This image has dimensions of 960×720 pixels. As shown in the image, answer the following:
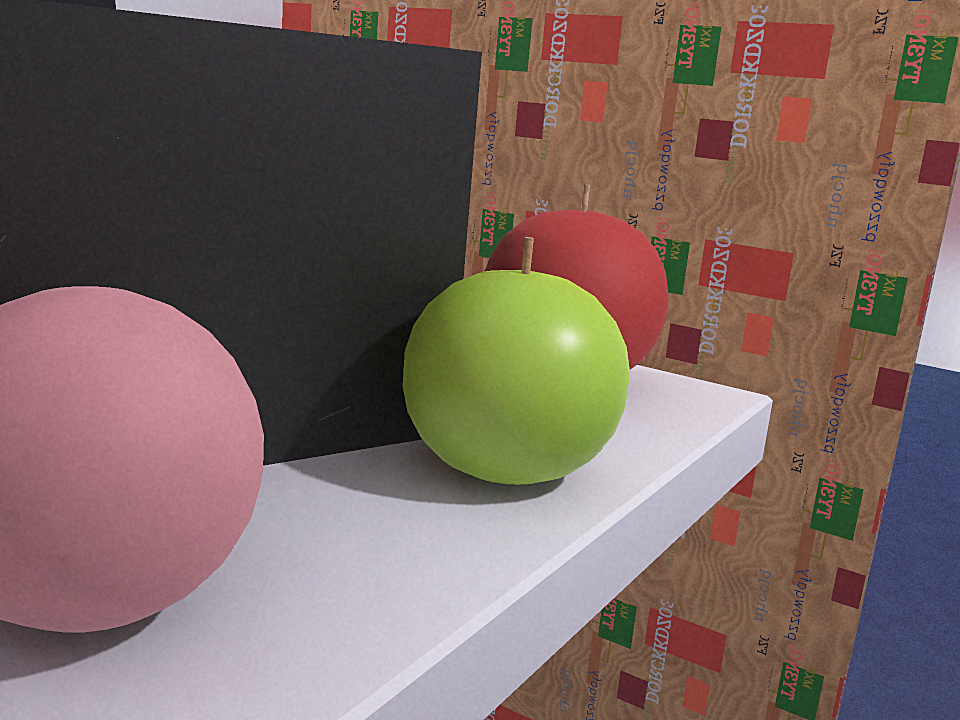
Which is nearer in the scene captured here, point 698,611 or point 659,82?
point 659,82

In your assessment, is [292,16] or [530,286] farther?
[292,16]

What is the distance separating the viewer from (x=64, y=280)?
0.230 m

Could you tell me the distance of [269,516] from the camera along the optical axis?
0.804ft

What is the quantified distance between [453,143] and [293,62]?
0.181ft

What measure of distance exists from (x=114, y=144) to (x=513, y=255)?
0.530ft

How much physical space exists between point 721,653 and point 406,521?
25.11 inches

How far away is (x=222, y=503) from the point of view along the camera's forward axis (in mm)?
176

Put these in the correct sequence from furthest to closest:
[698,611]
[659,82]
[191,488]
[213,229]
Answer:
1. [698,611]
2. [659,82]
3. [213,229]
4. [191,488]

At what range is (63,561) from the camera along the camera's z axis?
160mm

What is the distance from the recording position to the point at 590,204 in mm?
797

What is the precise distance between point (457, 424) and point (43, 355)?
0.115m

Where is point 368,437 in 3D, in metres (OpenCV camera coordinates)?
(-0.034, 0.024, 0.295)

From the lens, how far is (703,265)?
0.755 m

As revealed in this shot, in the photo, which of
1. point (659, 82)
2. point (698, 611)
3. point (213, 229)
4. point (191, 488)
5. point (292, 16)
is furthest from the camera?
point (292, 16)

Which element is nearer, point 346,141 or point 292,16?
point 346,141

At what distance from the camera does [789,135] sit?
70.2 cm

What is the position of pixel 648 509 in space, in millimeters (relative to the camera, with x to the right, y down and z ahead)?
(50, 45, 285)

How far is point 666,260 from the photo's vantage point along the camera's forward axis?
77.0 cm

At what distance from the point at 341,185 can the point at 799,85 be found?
52.5cm

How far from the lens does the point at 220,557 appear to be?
0.605 feet

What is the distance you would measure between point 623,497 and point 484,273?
76 millimetres

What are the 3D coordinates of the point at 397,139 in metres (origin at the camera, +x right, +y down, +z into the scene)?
(-0.023, -0.063, 0.273)
